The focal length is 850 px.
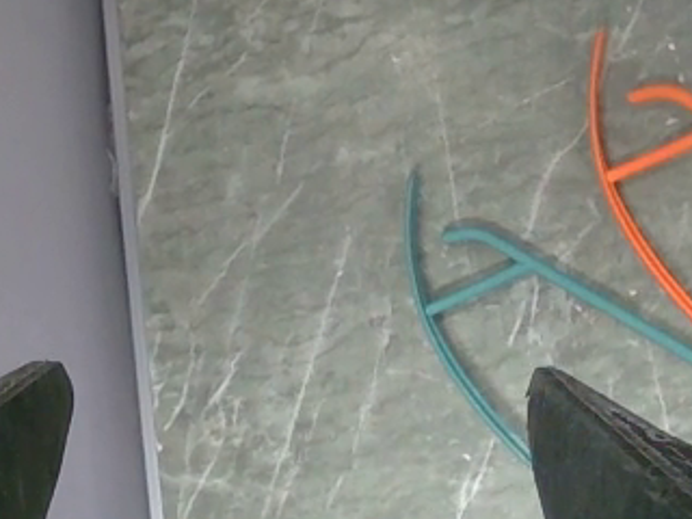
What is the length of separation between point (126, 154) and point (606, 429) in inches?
17.31

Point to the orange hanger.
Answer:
[669,156]

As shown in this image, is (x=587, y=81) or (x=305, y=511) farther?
(x=305, y=511)

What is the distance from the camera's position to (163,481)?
0.50 m

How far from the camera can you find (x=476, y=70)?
44.0cm

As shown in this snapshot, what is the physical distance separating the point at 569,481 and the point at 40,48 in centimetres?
43.7

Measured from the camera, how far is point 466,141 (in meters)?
0.44

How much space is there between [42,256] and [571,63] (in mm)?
300

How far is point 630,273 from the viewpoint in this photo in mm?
418

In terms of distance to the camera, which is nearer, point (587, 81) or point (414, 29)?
point (587, 81)

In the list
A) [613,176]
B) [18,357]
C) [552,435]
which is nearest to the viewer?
[552,435]

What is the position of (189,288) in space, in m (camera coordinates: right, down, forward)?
(-0.092, 0.017, 0.495)

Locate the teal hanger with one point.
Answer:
(472, 297)

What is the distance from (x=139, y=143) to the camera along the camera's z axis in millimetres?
503

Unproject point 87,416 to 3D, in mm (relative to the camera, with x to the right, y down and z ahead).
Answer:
(-151, 92, 490)

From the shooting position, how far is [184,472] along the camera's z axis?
499 millimetres

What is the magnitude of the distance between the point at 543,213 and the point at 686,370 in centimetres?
10.3

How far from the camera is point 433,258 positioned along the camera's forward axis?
449mm

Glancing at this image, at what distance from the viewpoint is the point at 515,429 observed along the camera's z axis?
43.7cm
